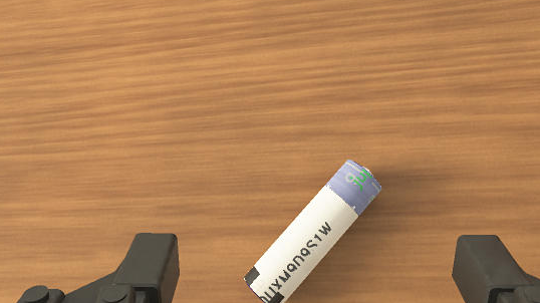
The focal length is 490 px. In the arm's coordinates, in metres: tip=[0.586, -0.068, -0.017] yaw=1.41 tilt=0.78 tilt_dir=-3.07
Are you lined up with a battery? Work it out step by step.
Battery: at (312, 234)
Going straight down, the gripper lands at: (336, 270)
Offset right in the image ≈ -0.005 m
Offset up in the image ≈ 0.009 m
Image right, in the arm's axes = (cos(yaw), sin(yaw)) = (cos(1.41), sin(1.41)) = (0.160, 0.987)
Image up, in the arm's axes = (-sin(yaw), cos(yaw)) = (-0.987, 0.160)
Move = offset right × image right + offset up × image up = -0.005 × (0.160, 0.987) + 0.009 × (-0.987, 0.160) = (-0.010, -0.003) m
New position = tip + move = (0.586, -0.068) + (-0.010, -0.003) = (0.576, -0.071) m
Length of the move = √((-0.010)² + (-0.003)²) = 0.010 m
Lined up (within 0.02 m)? 0.010 < 0.02, so yes
